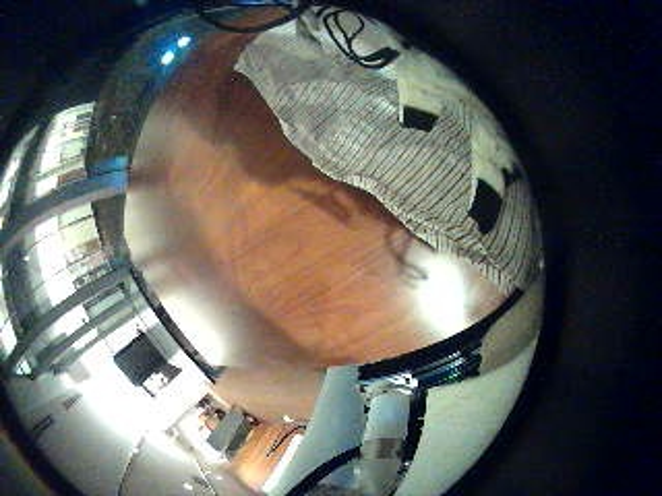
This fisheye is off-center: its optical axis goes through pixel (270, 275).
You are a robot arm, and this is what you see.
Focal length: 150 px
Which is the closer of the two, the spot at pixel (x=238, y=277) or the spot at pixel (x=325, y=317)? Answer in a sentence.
I'd say the spot at pixel (x=325, y=317).
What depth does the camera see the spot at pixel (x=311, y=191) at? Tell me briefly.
12.9 centimetres, roughly.
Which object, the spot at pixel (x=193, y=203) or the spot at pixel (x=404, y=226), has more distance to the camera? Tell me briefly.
The spot at pixel (x=193, y=203).
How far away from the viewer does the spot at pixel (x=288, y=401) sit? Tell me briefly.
Looks like 203.6 centimetres.
